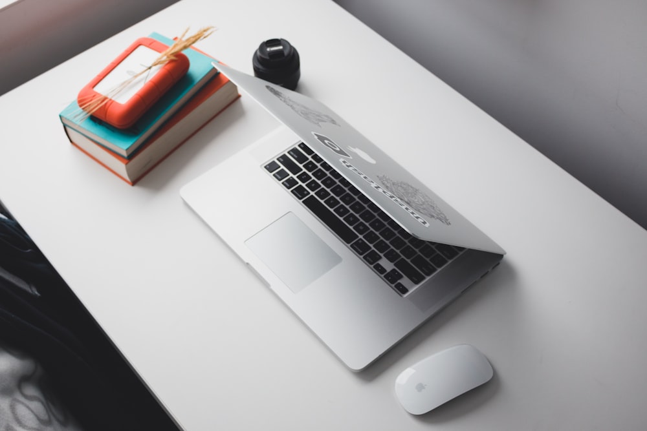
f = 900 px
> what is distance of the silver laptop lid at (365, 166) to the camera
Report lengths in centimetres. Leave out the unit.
105
